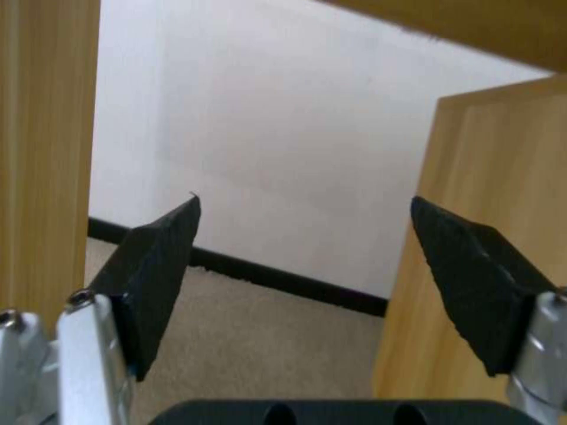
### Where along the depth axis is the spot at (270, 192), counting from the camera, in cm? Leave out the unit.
89.9

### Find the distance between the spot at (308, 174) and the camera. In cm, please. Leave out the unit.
89.0

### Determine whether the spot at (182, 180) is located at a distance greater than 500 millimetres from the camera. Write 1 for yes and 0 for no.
1

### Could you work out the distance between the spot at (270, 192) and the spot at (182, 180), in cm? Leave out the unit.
27.6

